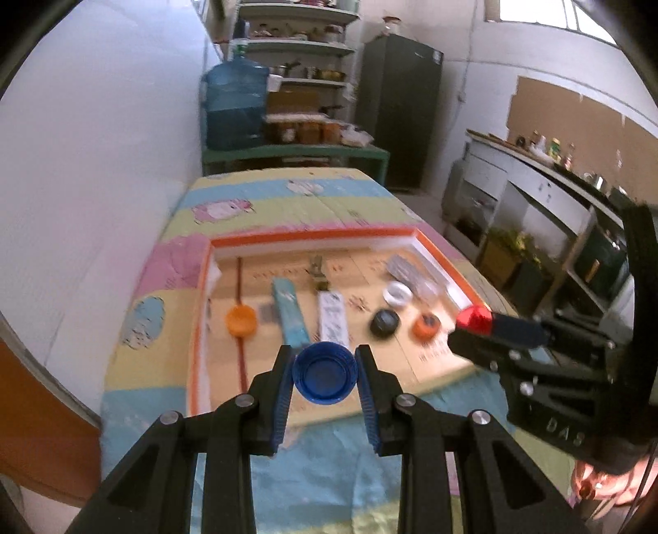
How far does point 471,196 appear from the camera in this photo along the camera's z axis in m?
1.316

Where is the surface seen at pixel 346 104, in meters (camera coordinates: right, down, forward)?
(0.172, -1.496, 1.668)

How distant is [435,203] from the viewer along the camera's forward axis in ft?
6.784

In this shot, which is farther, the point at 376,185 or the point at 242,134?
the point at 242,134

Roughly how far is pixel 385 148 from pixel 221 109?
1499 millimetres

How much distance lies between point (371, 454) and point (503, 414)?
13.9 centimetres

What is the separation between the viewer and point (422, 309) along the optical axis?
273mm

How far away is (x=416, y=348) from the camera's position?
9.17 inches

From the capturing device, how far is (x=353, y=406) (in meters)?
0.181

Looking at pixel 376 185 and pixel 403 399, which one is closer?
pixel 403 399

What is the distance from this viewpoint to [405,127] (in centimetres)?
173.8

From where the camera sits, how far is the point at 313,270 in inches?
10.75

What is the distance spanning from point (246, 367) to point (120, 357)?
137 mm

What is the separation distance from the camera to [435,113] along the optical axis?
5.789 ft

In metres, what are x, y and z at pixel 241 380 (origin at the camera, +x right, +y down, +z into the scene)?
(-0.070, 0.077, 0.191)

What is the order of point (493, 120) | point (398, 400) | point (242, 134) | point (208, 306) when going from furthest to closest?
point (493, 120) → point (242, 134) → point (208, 306) → point (398, 400)

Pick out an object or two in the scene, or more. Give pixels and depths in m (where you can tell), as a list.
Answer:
- kitchen counter (547, 180)
- blue bottle cap (324, 373): 0.120 m
- orange-rimmed cardboard tray (313, 239): 0.329 m

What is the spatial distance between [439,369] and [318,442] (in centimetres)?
13.2
